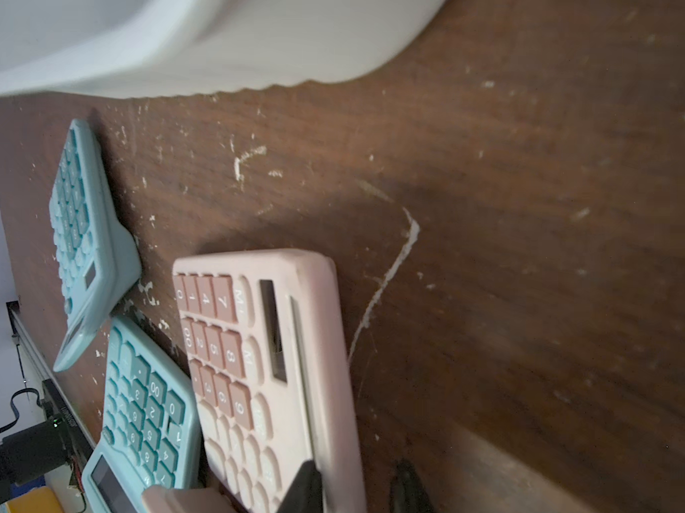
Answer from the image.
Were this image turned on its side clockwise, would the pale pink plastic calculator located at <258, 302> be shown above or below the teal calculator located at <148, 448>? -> below
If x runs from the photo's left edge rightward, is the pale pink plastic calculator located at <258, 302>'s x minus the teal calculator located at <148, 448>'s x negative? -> no
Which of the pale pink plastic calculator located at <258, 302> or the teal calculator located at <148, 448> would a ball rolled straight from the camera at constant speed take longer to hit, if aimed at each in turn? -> the teal calculator
